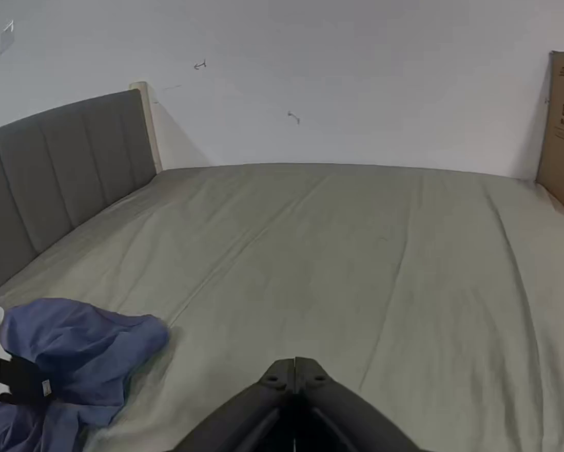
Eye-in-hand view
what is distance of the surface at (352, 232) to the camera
22.1 inches.

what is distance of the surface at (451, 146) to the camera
34.3 inches.

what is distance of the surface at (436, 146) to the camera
34.9 inches.

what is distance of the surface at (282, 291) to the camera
16.8 inches.

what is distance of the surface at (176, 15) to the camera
34.2 inches.

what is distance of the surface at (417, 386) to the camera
10.2 inches.

